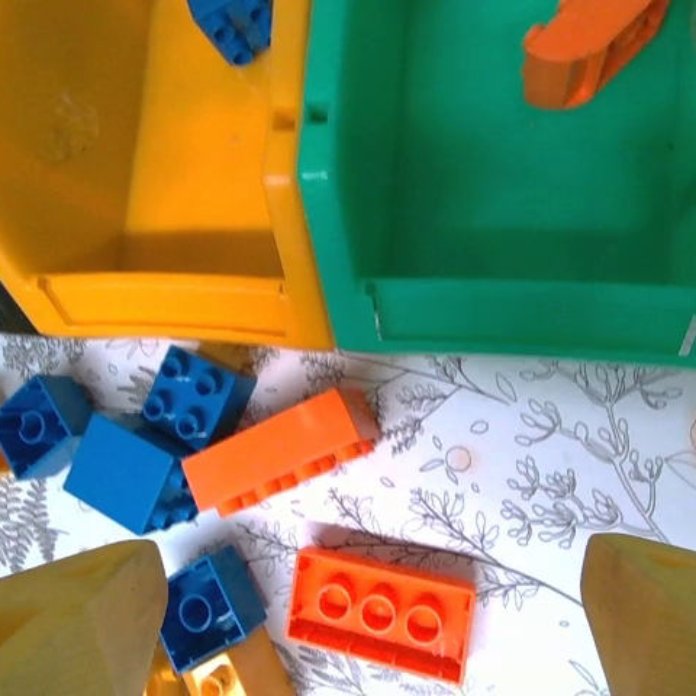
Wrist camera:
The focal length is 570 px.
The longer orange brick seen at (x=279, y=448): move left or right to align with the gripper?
Right
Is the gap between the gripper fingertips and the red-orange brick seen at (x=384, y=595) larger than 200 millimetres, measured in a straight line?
No
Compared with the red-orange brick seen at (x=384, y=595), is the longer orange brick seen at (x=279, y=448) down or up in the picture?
Up
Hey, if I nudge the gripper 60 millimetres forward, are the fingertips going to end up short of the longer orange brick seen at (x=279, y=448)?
Yes
